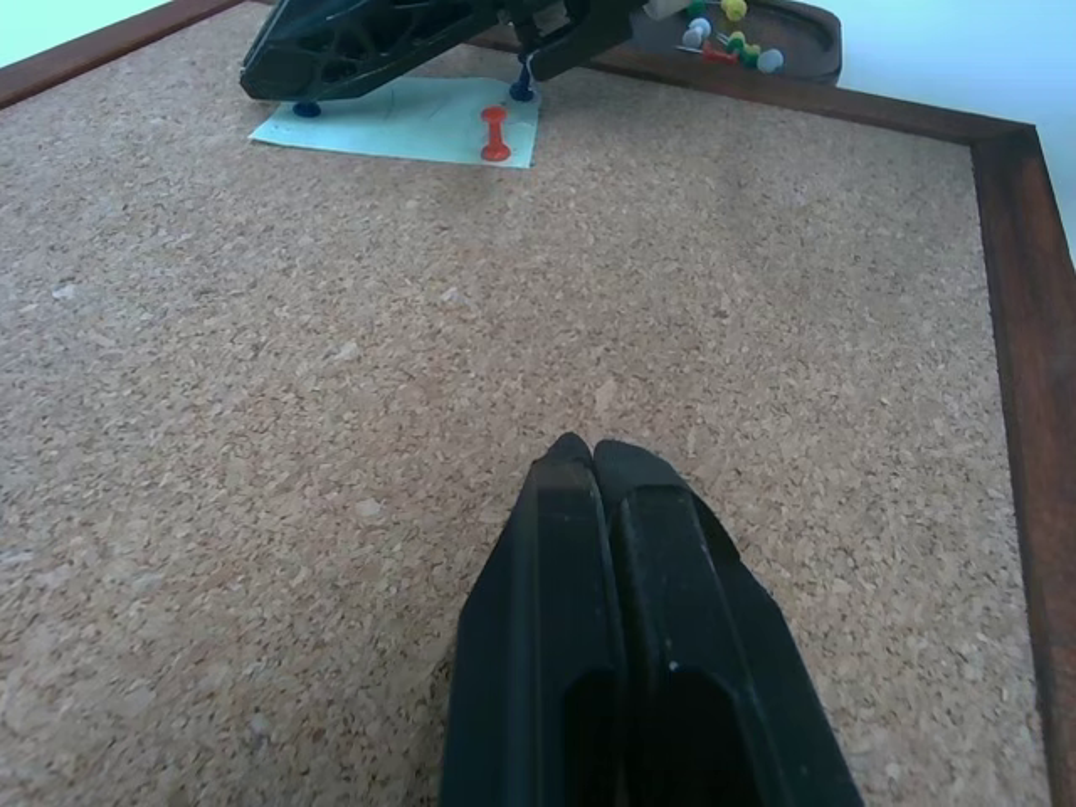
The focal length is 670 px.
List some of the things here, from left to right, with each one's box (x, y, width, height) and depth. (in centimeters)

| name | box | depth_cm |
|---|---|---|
| cork board | [0, 7, 1047, 800] | 11.3 |
| light blue paper | [251, 76, 289, 92] | 19.0 |
| red push pin | [481, 106, 30, 55] | 18.0 |
| blue push pin | [509, 54, 26, 49] | 20.0 |
| white push pin | [681, 17, 32, 32] | 24.1 |
| white push pin | [757, 49, 26, 25] | 22.5 |

